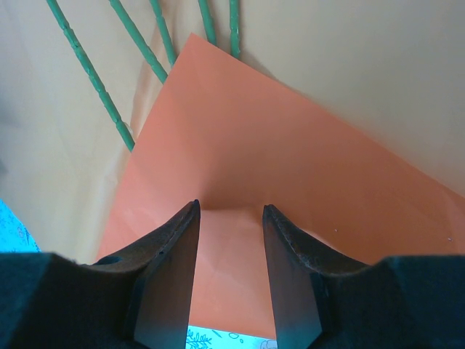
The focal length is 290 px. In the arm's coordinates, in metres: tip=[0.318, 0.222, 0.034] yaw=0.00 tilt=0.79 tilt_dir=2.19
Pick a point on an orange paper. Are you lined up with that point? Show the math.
Orange paper: pixel (229, 139)
Going straight down, the gripper lands at: (241, 203)
Offset right in the image ≈ -0.007 m
Offset up in the image ≈ 0.035 m
Image right, in the arm's axes = (cos(yaw), sin(yaw)) = (cos(0.00), sin(0.00)) = (1.000, 0.000)
Image up, in the arm's axes = (-sin(yaw), cos(yaw)) = (0.000, 1.000)
Move = offset right × image right + offset up × image up = -0.007 × (1.000, 0.000) + 0.035 × (0.000, 1.000) = (-0.007, 0.035) m
Target = tip + move = (0.318, 0.222) + (-0.007, 0.035) = (0.311, 0.257) m
Distance to move = √((-0.007)² + 0.035²) = 0.036 m
Lined up (within 0.02 m)? 0.036 ≥ 0.02, so no
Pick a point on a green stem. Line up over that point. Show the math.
Green stem: pixel (105, 98)
Going straight down, the gripper lands at: (241, 203)
Offset right in the image ≈ -0.115 m
Offset up in the image ≈ 0.057 m
Image right, in the arm's axes = (cos(yaw), sin(yaw)) = (cos(0.00), sin(0.00)) = (1.000, 0.000)
Image up, in the arm's axes = (-sin(yaw), cos(yaw)) = (0.000, 1.000)
Move = offset right × image right + offset up × image up = -0.115 × (1.000, 0.000) + 0.057 × (0.000, 1.000) = (-0.115, 0.057) m
Target = tip + move = (0.318, 0.222) + (-0.115, 0.057) = (0.203, 0.279) m
Distance to move = √((-0.115)² + 0.057²) = 0.128 m
Lined up to begin with (within 0.02 m)? 0.128 ≥ 0.02, so no
